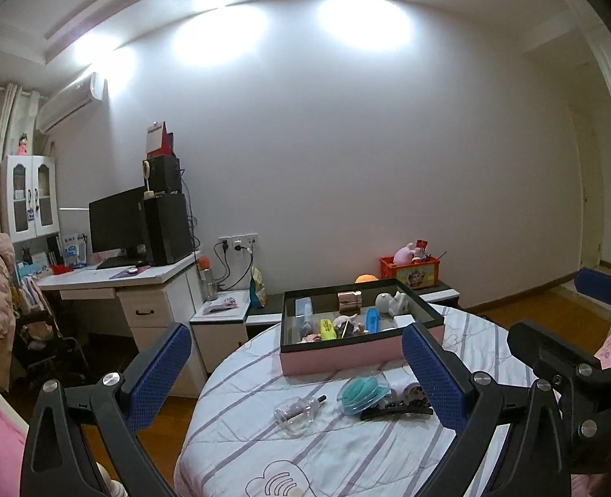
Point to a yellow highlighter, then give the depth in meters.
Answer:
(326,329), 0.427 meters

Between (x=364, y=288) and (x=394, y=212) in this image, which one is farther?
(x=394, y=212)

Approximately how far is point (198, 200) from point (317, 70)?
111.1 centimetres

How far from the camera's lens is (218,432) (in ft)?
0.811

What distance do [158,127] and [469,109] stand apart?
6.802ft

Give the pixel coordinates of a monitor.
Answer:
(118, 226)

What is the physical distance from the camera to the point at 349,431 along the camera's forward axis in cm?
24.4

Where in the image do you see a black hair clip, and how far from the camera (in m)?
[396, 411], 0.254 m

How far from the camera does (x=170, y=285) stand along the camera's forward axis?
3.496ft

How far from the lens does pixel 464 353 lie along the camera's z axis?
0.342 m

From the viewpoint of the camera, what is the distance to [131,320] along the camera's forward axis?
3.321ft

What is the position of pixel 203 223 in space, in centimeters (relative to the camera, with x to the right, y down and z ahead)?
(-62.5, -15.3, 148.1)

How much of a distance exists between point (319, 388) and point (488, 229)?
72.69 inches

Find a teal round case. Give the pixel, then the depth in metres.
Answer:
(361, 391), 0.276 metres

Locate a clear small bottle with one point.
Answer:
(299, 410)

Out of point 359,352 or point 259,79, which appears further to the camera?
point 259,79

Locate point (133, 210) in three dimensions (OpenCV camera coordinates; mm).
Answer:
(-1034, -233, 1279)

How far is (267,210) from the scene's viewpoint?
4.851ft

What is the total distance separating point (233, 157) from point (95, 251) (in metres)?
1.161

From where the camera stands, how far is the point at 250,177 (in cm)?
143.9

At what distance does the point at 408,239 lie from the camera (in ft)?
5.050

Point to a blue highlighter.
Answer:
[372,320]

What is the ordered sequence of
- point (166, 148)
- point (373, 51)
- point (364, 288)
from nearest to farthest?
1. point (364, 288)
2. point (166, 148)
3. point (373, 51)
